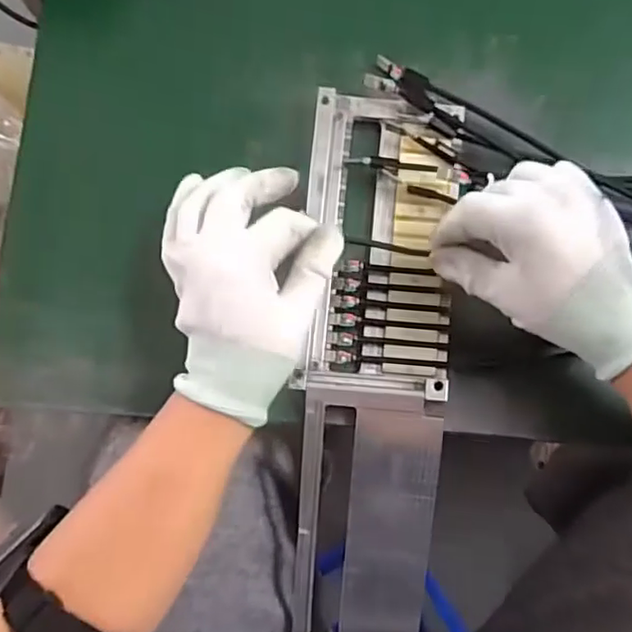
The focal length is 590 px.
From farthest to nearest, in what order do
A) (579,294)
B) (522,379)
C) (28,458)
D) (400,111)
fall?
(28,458) > (400,111) > (522,379) > (579,294)

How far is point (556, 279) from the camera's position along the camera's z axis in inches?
11.32

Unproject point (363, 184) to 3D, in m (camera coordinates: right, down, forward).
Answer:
(0.036, -0.091, 0.420)

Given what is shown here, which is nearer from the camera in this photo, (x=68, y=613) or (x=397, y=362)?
(x=68, y=613)

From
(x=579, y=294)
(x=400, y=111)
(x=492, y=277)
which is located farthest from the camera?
(x=400, y=111)

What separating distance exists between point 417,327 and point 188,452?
6.30 inches

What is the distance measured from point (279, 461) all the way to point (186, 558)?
101 mm

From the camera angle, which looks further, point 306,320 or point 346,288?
point 346,288

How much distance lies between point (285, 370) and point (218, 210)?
0.101 meters

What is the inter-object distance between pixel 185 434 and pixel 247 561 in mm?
111

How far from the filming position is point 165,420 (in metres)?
0.343

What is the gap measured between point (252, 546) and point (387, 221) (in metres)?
0.237

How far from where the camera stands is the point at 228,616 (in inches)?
15.05

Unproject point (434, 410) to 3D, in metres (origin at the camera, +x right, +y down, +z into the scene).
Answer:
(0.076, 0.060, 0.361)

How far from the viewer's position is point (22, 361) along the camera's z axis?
0.402 meters

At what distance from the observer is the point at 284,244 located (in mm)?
336

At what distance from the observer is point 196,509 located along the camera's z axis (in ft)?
1.106

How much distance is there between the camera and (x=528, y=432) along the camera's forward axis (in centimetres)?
36.1

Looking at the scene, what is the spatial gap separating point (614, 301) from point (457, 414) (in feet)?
0.417

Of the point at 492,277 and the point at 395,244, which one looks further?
the point at 395,244

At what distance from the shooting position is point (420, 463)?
0.362 m

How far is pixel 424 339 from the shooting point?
374 mm

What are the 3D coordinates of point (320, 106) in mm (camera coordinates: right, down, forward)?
(6, -138, 408)
